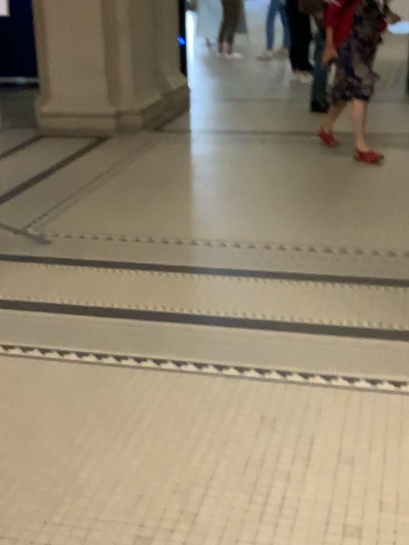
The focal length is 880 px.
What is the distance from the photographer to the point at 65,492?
8.26 ft

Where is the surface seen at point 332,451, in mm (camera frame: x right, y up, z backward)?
(395, -552, -2722)

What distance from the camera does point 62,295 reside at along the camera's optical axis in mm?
4023

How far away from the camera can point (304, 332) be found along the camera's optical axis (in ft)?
11.8

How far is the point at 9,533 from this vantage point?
92.1 inches

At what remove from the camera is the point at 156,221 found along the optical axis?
4.95m

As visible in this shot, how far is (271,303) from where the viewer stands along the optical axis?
3.91 meters

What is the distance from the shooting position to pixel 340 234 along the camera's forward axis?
4.67 metres

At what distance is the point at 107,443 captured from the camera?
2.78m

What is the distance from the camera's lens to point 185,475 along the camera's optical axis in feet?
8.52

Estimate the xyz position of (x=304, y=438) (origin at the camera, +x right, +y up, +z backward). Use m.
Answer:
(0.32, -0.53, -2.80)

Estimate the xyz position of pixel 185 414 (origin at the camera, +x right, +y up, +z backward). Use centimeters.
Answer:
(-7, -48, -296)
